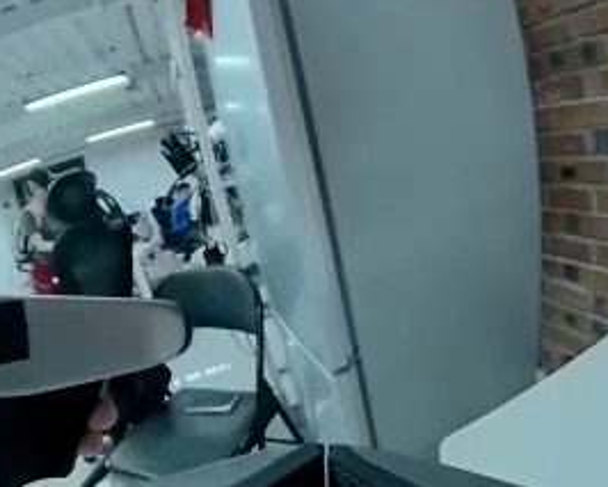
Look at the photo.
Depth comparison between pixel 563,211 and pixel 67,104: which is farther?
Pixel 67,104.
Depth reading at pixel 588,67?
Around 51.7 centimetres.
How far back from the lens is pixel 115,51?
Around 321.6 centimetres.
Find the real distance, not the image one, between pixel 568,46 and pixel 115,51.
Around 398.5 centimetres.
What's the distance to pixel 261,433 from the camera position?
Around 82.5 centimetres.
